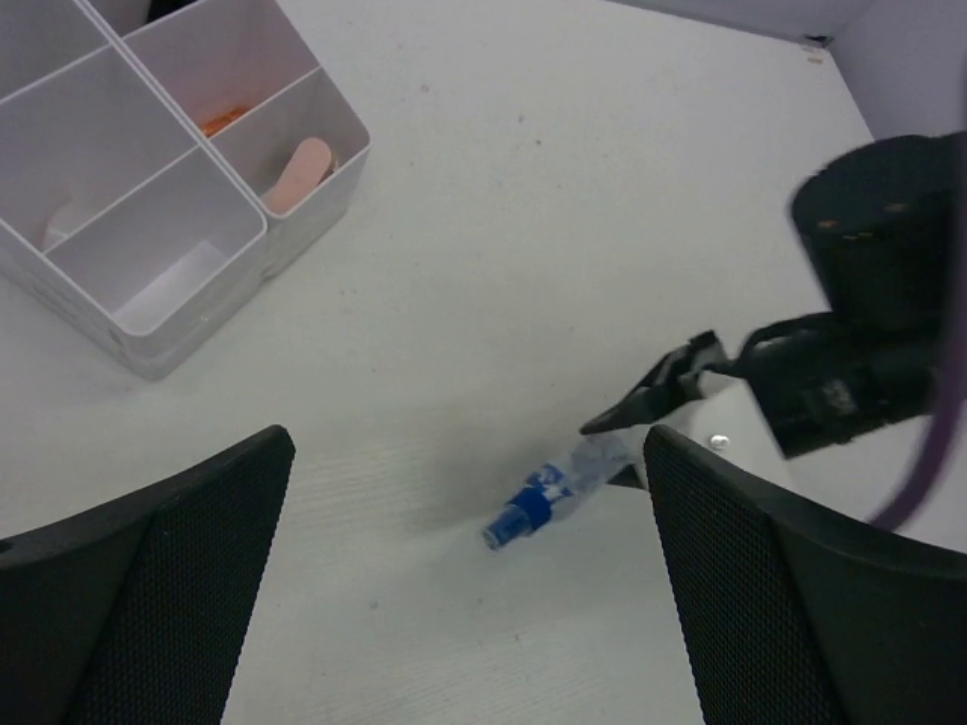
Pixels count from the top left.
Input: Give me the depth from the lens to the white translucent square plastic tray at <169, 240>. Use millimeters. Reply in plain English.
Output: The range from the camera to the white translucent square plastic tray at <169, 240> is 334 mm.
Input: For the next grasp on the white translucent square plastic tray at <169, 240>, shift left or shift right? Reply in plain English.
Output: From the hand's current position, the white translucent square plastic tray at <169, 240> is to the left.
